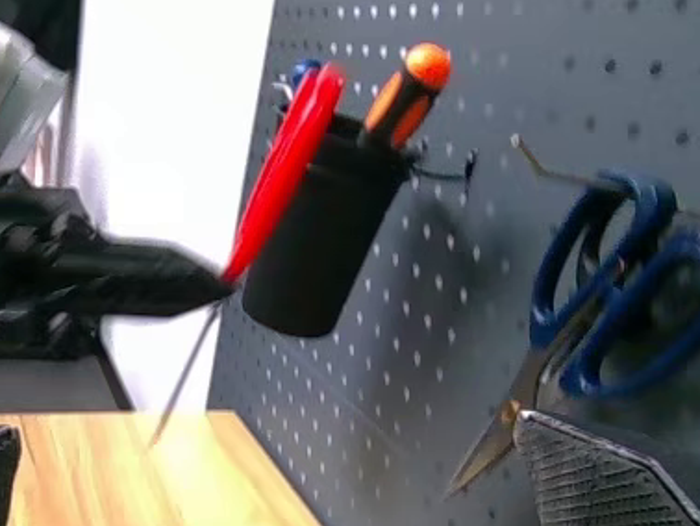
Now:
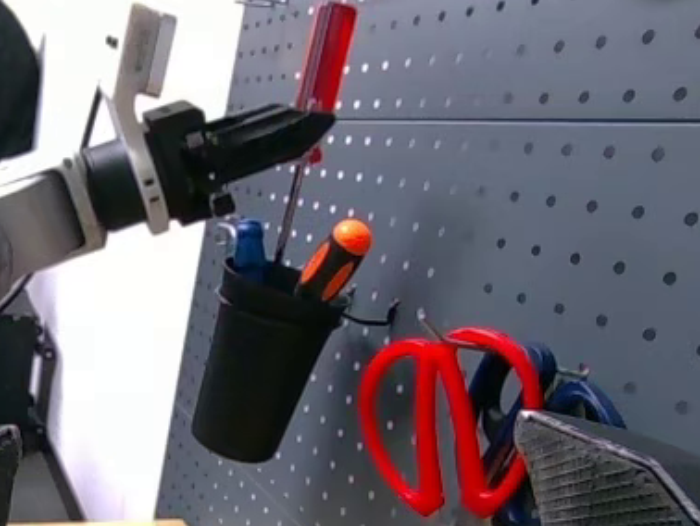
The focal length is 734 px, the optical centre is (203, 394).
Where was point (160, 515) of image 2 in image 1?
[211, 406]
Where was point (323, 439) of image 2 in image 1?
[386, 317]
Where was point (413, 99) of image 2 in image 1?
out of view
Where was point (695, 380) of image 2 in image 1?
out of view
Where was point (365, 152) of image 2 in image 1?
out of view
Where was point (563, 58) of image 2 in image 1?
out of view
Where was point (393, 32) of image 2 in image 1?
out of view
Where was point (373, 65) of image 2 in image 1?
out of view
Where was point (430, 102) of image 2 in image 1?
out of view
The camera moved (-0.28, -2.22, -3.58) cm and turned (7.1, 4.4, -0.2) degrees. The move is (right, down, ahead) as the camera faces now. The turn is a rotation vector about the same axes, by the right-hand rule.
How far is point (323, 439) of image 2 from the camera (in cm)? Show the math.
Match in image 1: (386, 317)
Lens distortion: small
Without the rotation = (386, 317) rotated by (-7.1, -4.4, 0.2) degrees = (326, 409)
Parallax in y = 409 - 439 = -30 px
Pixels from centre = 409 - 394 = 15 px
Depth = (focal length * move down - pixels from centre * move ahead) / parallax = (734 * (-2.22) - 15 * (-3.58)) / (-30) = (-1629.48 - (-53.7)) / (-30) = -1575.78 / (-30) = 52.5 cm
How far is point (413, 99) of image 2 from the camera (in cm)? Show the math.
Match in image 1: out of view, so can't triangulate
Estimated depth: about 43.5 cm
